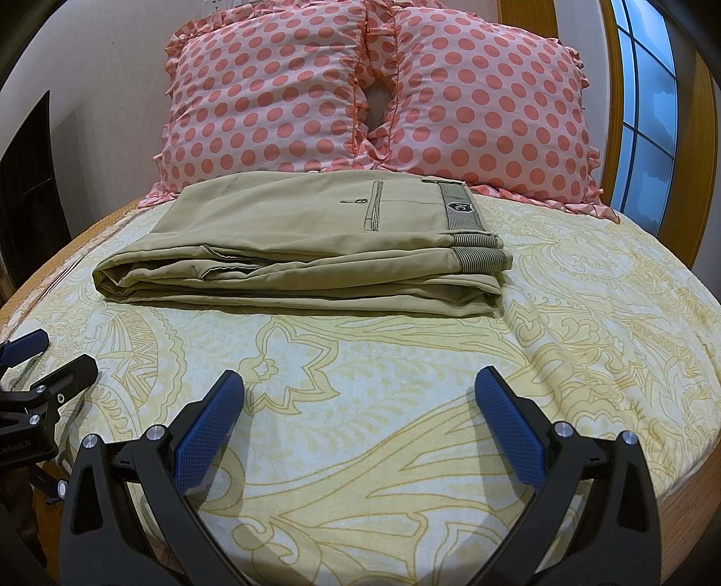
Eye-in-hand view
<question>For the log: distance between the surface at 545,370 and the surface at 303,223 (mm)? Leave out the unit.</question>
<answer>182</answer>
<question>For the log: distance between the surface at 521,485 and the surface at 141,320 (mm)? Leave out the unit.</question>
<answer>232</answer>
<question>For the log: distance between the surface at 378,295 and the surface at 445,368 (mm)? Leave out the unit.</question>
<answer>59</answer>
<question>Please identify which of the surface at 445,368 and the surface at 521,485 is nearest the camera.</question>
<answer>surface at 521,485</answer>
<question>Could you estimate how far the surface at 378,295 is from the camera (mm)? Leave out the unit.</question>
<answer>161</answer>
